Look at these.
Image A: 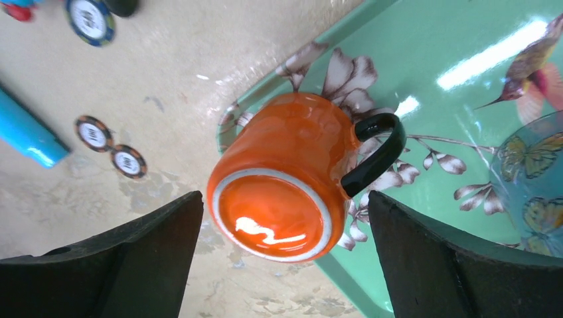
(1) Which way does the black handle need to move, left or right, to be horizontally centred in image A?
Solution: left
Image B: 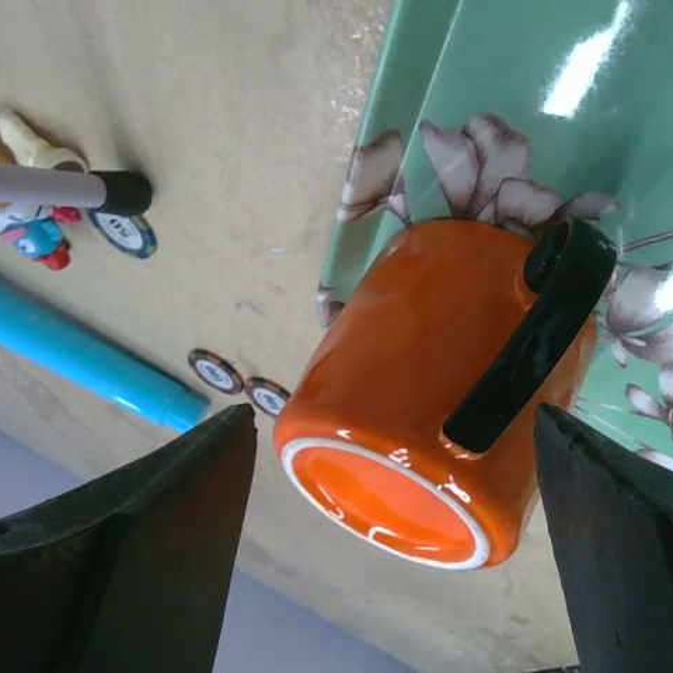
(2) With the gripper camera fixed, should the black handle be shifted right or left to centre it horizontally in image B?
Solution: left
